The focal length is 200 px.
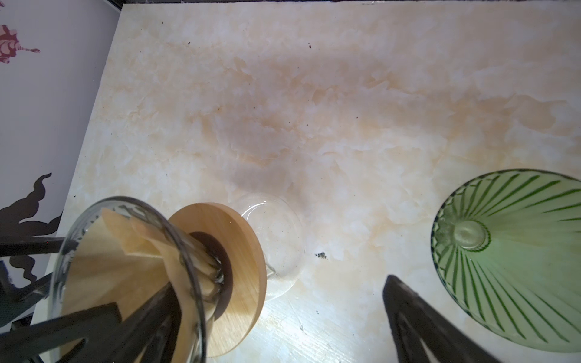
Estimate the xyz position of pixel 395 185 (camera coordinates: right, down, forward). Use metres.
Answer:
(0.122, 0.013, 0.218)

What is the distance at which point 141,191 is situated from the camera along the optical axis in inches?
13.95

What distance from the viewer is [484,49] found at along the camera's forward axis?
0.203 m

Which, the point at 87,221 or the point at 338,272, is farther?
the point at 338,272

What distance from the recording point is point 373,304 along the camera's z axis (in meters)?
0.214

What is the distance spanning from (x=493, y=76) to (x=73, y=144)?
745 millimetres

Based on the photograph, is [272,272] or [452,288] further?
[272,272]

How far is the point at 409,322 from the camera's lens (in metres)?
0.076

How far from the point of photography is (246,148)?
0.289 metres

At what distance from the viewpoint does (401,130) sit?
22.2 centimetres

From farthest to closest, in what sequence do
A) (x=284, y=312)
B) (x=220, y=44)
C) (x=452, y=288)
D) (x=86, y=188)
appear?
1. (x=86, y=188)
2. (x=220, y=44)
3. (x=284, y=312)
4. (x=452, y=288)

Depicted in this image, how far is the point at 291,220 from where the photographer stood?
0.255 m

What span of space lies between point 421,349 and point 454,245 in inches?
5.66

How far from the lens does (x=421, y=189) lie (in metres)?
0.209

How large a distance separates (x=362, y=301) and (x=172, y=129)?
0.358m

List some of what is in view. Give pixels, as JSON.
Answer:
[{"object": "green ribbed glass cone", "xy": [509, 251]}]

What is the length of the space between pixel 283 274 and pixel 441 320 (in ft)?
0.677

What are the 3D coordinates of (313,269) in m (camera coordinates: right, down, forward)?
(0.037, 0.107, 0.239)
